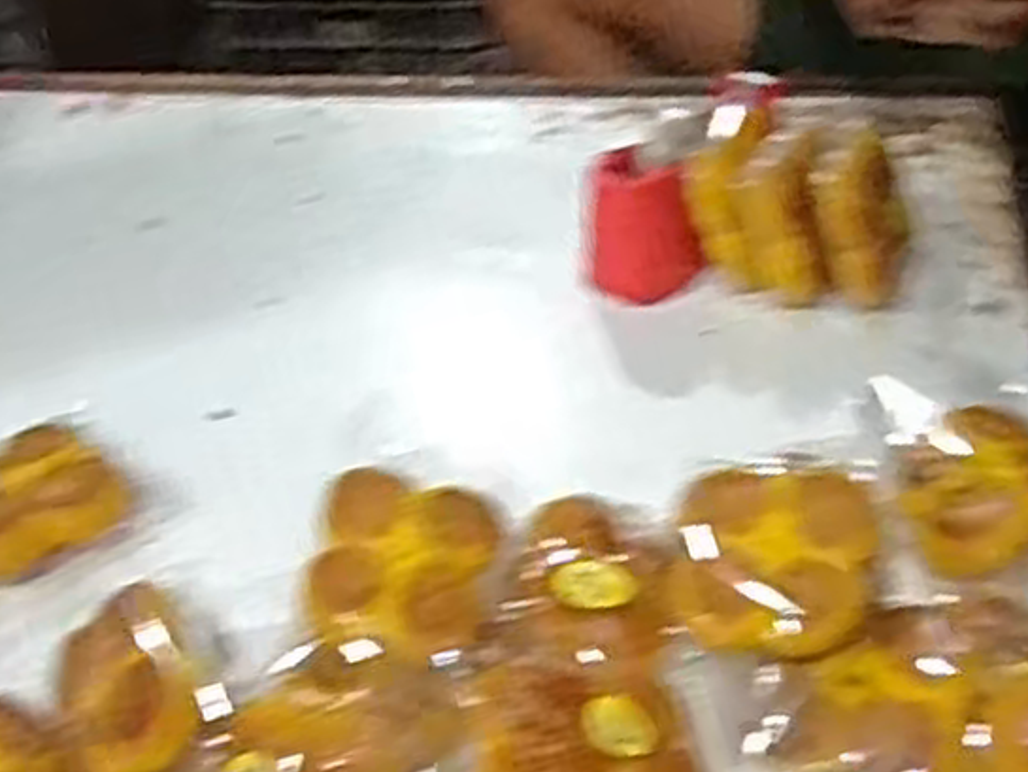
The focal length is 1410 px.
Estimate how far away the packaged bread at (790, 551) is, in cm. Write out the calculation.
Edge pixels: (671, 565), (882, 565)
True size ≈ 11.4 cm
Apparent size = 882 − 671 = 211 px
Depth = focal length × true size / apparent size = 1410 × 11.4 / 211 = 76.2 cm
